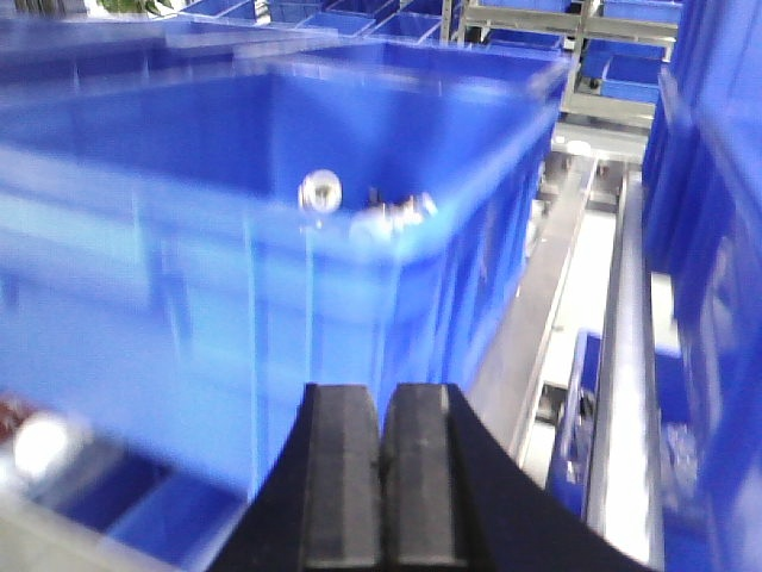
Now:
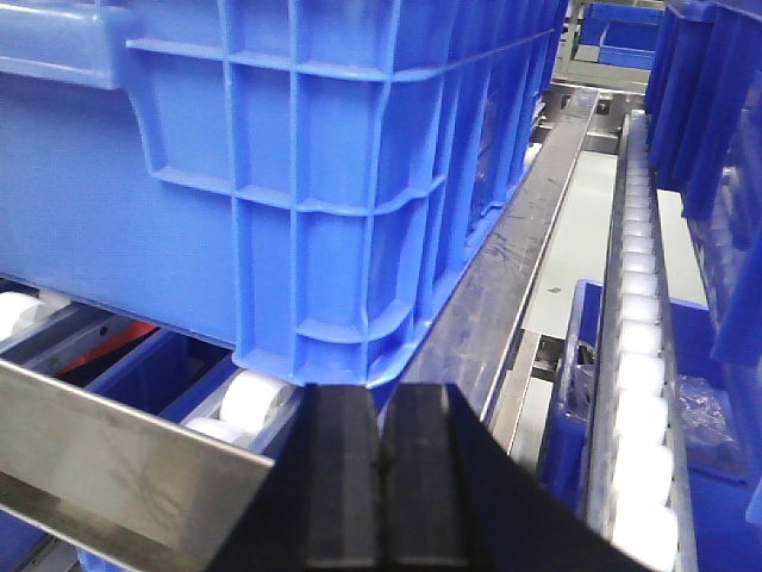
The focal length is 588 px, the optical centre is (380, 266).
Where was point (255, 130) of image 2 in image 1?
[274, 334]
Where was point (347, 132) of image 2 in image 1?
[354, 346]
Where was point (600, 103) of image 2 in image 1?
[599, 169]
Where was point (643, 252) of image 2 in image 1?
[634, 360]
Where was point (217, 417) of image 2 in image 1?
hidden
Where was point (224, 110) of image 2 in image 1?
[247, 316]
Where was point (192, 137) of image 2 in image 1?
[218, 331]
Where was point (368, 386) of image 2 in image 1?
hidden
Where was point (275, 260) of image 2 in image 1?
hidden
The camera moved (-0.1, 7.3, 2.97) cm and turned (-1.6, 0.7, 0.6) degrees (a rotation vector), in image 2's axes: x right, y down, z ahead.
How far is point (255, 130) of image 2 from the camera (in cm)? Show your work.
Match in image 1: (274, 334)
Lens distortion: small
Corrected for the turn = (274, 334) rotated by (1.6, -0.7, -0.6) degrees = (268, 319)
Shift in y = 319 − 130 = 189 px
Pixels from centre = 319 − 266 = 53 px
Depth = (focal length × move down − pixels from centre × move ahead) / shift = (588 × 7.3 − 53 × 2.97) / 189 = (4292.4 − 157.41) / 189 = 4134.99 / 189 = 21.9 cm
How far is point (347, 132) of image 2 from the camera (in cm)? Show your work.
Match in image 1: (354, 346)
Lens distortion: small
Corrected for the turn = (354, 346) rotated by (1.6, -0.7, -0.6) degrees = (348, 330)
Shift in y = 330 − 132 = 198 px
Pixels from centre = 330 − 266 = 64 px
Depth = (focal length × move down − pixels from centre × move ahead) / shift = (588 × 7.3 − 64 × 2.97) / 198 = (4292.4 − 190.08) / 198 = 4102.32 / 198 = 20.7 cm
